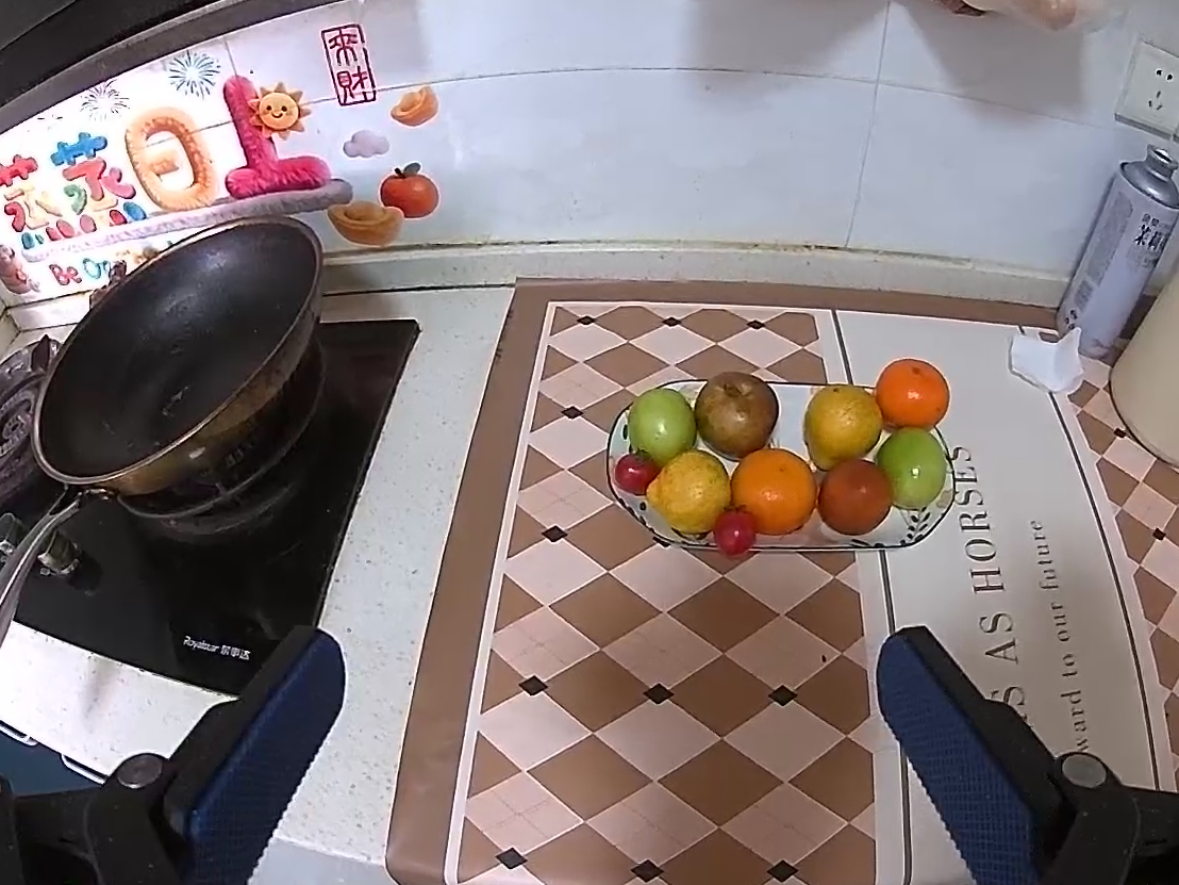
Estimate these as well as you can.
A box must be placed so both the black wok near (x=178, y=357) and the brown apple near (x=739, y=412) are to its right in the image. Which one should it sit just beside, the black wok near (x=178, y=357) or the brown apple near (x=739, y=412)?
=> the black wok
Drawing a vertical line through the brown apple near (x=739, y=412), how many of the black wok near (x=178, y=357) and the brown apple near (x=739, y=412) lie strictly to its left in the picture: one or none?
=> one
